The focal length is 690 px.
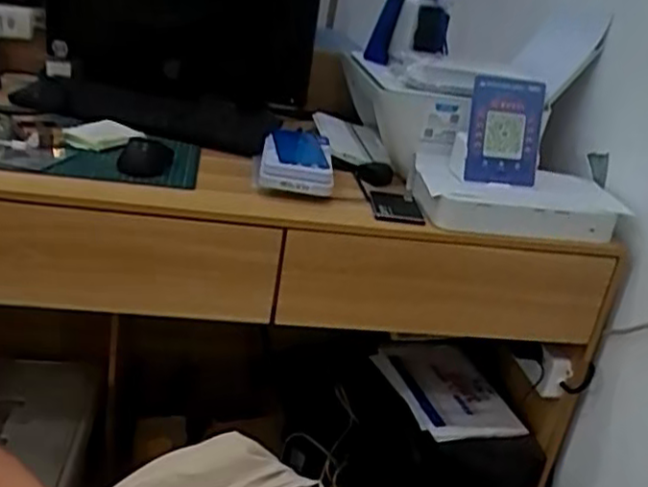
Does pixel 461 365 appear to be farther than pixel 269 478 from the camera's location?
Yes

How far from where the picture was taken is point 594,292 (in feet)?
3.125

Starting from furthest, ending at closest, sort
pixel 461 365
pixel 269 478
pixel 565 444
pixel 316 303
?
1. pixel 461 365
2. pixel 565 444
3. pixel 316 303
4. pixel 269 478

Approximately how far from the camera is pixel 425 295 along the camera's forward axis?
3.107 feet

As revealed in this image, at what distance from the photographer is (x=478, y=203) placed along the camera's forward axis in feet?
2.943

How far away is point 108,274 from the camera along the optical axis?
0.870m

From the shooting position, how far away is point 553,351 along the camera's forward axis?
103.8 cm

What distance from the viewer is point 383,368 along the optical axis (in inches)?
49.62

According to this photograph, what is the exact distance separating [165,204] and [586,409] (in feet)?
2.280

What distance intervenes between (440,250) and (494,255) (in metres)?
0.076

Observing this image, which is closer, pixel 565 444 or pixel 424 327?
pixel 424 327

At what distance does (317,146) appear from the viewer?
1.027 m

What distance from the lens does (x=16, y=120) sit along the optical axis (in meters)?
1.031

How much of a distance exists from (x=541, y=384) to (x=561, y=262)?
0.781 feet

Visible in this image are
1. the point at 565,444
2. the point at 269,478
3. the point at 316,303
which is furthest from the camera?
the point at 565,444

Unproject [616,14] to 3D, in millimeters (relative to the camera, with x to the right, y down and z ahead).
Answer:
(428, -334, 1008)

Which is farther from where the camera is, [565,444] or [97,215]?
[565,444]

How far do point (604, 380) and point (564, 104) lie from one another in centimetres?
42.9

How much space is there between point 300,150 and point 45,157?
1.186 feet

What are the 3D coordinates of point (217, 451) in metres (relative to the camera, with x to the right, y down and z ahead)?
(-0.129, 0.252, 0.833)

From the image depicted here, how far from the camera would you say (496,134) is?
929 mm

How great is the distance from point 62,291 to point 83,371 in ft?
2.160

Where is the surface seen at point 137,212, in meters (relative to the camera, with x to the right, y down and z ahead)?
(-0.233, -0.039, 0.863)
